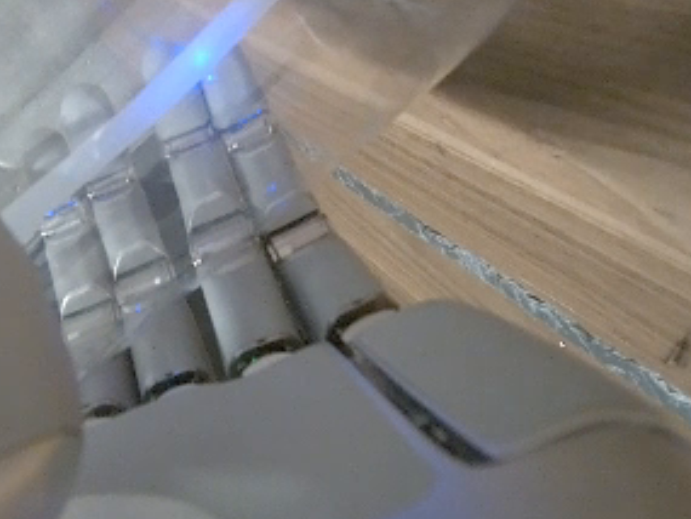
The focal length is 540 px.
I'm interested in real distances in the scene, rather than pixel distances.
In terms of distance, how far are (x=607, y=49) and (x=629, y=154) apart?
0.031 metres

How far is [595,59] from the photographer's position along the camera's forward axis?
0.165 metres

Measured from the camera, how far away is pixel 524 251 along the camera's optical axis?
0.258 meters

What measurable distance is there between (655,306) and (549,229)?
0.038 metres

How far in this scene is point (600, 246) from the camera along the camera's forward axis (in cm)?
21.8

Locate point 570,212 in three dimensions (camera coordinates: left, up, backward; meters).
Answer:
(-0.070, 0.015, -0.217)

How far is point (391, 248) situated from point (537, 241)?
0.461 ft

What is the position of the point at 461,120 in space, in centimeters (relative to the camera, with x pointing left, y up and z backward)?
(-3.9, 4.7, -22.6)

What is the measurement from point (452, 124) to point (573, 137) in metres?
0.051

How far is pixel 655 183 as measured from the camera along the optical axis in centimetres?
18.1

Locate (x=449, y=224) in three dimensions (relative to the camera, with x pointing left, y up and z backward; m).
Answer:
(-0.045, 0.016, -0.293)

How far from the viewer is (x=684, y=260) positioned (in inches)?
7.67

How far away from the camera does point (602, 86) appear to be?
16.9 centimetres

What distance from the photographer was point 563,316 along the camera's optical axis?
271 millimetres

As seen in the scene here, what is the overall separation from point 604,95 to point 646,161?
0.78 inches

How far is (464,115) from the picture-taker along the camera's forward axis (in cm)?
22.3

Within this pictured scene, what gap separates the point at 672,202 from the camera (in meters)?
0.182
